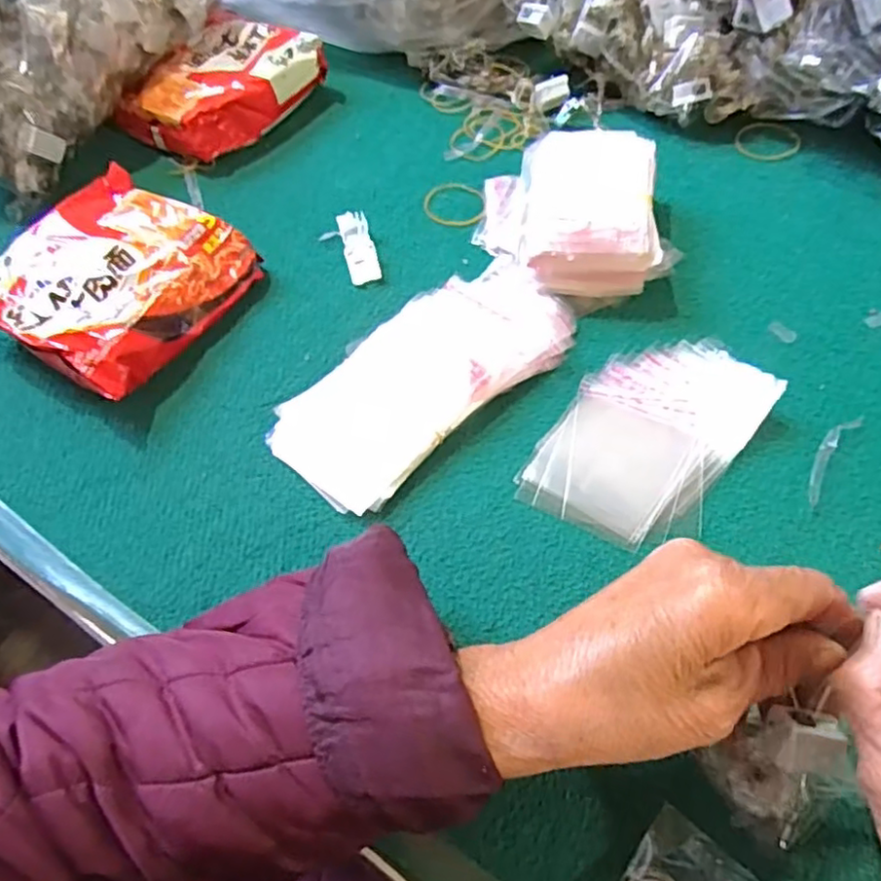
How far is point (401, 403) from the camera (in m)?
0.373
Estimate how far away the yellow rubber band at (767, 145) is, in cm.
48.3
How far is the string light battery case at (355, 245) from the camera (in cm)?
44.3
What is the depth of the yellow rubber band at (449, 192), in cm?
46.7
